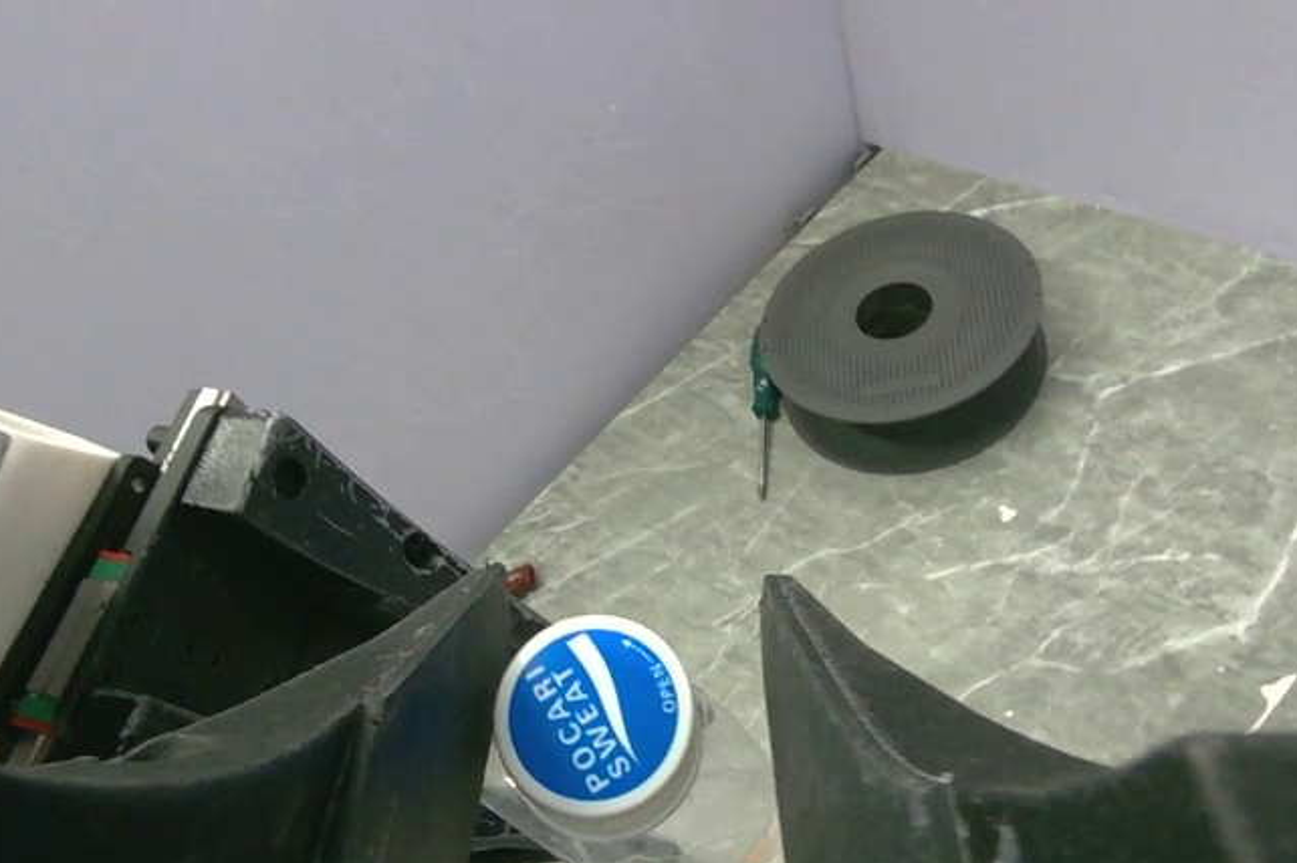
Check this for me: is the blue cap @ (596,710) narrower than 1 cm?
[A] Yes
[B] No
[B] No
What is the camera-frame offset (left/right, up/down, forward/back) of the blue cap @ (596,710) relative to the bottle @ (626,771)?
Left: 0.5 cm; up: 0.8 cm; forward: 0.3 cm.
